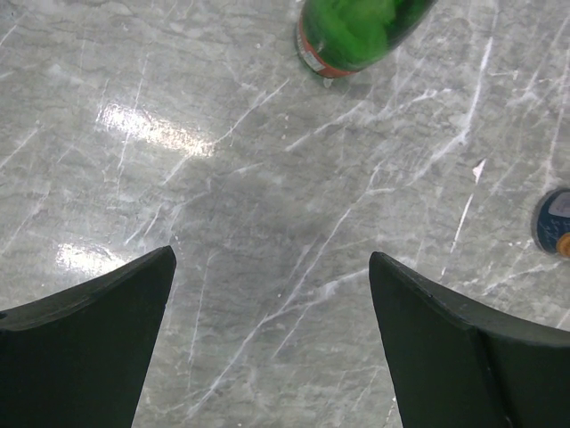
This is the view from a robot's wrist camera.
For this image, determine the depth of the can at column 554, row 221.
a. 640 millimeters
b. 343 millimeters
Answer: b
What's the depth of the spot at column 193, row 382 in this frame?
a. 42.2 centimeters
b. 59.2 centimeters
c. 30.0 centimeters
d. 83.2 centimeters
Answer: c
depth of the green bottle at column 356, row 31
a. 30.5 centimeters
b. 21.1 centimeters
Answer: b
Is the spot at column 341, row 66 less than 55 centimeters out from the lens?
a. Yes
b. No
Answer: a
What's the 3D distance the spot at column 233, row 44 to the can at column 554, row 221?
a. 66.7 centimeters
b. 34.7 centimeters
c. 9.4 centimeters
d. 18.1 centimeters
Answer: b
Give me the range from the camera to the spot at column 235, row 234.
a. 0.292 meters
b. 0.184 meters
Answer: a
